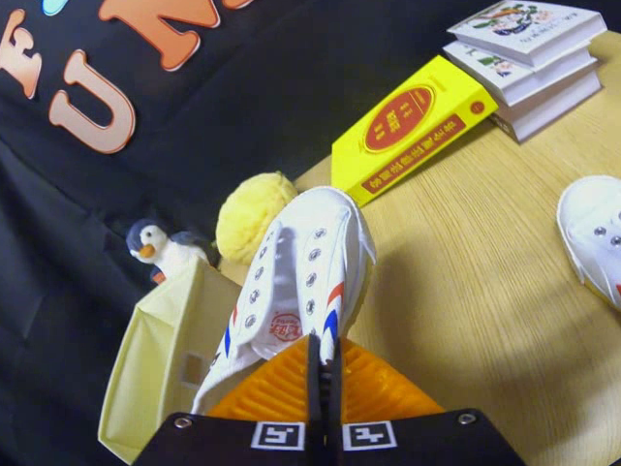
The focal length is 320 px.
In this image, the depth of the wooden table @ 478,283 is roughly 25.1 cm.
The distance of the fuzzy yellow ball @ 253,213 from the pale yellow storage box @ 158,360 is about 28.4 cm.
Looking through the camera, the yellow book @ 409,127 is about 37.8 cm away.
